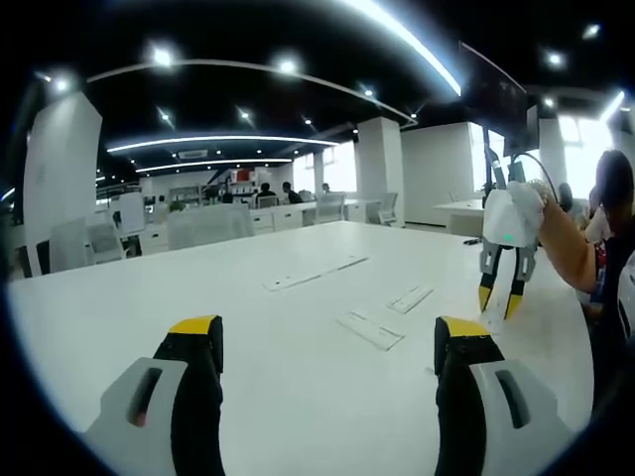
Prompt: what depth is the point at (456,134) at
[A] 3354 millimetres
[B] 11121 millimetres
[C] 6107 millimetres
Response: A

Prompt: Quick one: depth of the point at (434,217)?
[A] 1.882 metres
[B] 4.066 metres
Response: B

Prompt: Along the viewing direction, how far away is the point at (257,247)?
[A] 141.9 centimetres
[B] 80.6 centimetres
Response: B

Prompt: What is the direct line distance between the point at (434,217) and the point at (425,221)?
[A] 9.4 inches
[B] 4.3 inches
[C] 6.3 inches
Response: A

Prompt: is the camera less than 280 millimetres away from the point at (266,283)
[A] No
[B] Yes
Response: A

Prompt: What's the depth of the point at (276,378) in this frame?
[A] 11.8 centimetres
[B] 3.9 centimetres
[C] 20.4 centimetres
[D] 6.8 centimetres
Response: C

